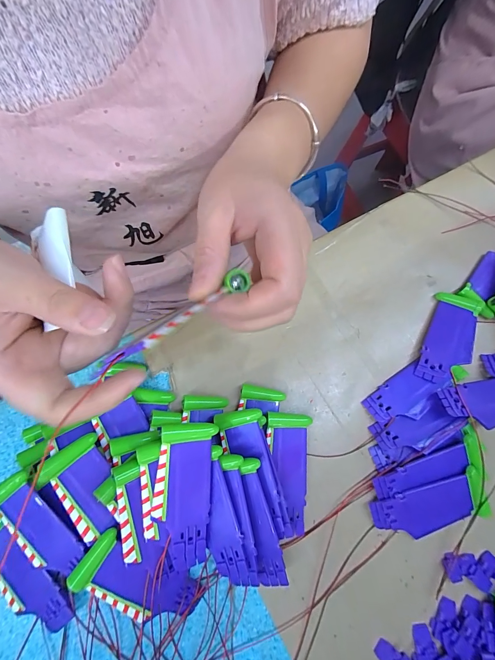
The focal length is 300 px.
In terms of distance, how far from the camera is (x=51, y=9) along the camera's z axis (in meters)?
0.147

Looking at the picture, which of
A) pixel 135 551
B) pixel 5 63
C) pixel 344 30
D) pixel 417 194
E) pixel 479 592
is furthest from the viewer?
pixel 417 194

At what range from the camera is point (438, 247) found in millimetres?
313

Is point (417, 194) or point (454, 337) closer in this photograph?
point (454, 337)

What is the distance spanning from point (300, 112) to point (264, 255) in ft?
0.471

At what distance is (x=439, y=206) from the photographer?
324 millimetres

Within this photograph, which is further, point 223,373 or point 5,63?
point 223,373

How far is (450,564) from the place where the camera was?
230 mm

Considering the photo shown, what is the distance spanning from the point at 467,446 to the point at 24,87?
38.0 cm

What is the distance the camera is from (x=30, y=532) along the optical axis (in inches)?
8.17

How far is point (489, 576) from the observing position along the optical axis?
229mm

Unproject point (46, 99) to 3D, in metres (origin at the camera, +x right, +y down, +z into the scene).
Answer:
(-0.112, -0.128, 0.169)

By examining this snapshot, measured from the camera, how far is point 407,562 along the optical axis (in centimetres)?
23.4

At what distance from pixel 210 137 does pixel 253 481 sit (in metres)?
0.242

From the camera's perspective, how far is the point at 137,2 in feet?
0.498

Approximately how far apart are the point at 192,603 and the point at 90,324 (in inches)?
8.53

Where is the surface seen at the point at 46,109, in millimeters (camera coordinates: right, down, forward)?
(-109, -119, 164)

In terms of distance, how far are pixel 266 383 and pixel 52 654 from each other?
240 millimetres

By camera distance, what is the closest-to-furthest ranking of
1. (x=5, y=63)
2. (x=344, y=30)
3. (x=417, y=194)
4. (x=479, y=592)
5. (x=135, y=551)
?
(x=5, y=63), (x=135, y=551), (x=479, y=592), (x=344, y=30), (x=417, y=194)

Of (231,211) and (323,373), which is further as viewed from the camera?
(323,373)

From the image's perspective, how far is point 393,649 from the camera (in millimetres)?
217

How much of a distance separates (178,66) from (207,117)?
3.1 cm

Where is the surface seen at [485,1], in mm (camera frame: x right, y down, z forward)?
(390, -537, 496)
